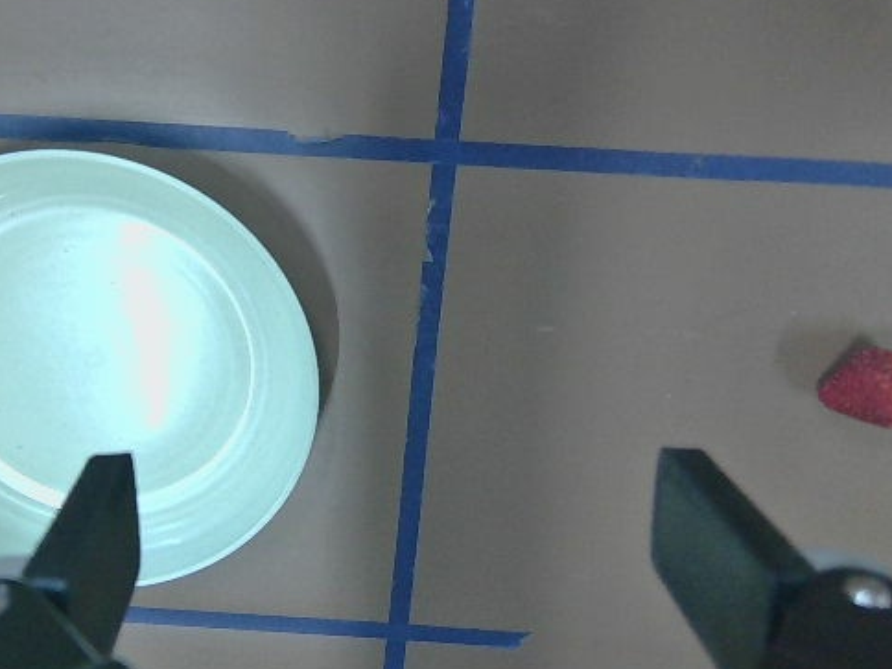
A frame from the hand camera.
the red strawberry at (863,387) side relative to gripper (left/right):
Right.
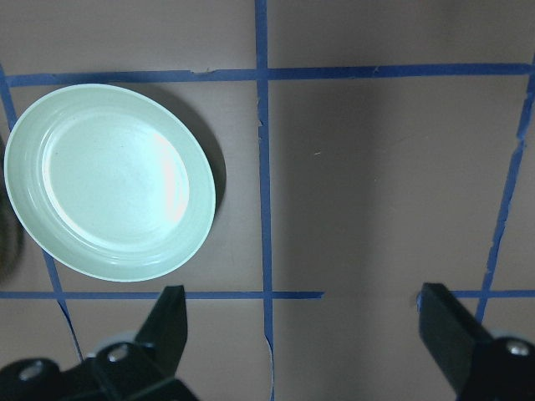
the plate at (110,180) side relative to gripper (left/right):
Left.
